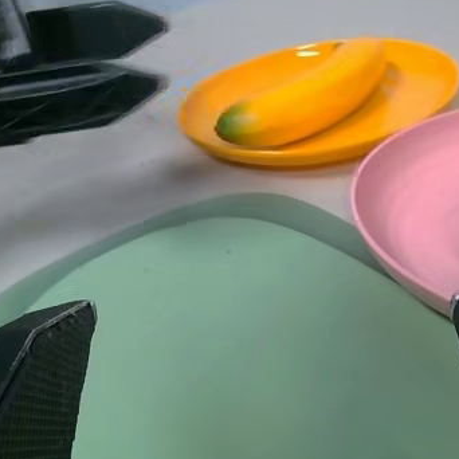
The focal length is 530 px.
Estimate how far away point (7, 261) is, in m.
0.322
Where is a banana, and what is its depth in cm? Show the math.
Location: (287, 113)
Endpoints: (294, 78), (323, 129)
Apparent size = √((323 − 294)² + (129 − 78)²) = 59 px
Real size ≈ 3.8 cm
Distance = focal length × real size ÷ apparent size = 530 × 3.8 ÷ 59 = 34.1 cm
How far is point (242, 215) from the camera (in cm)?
29.7
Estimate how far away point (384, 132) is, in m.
0.329
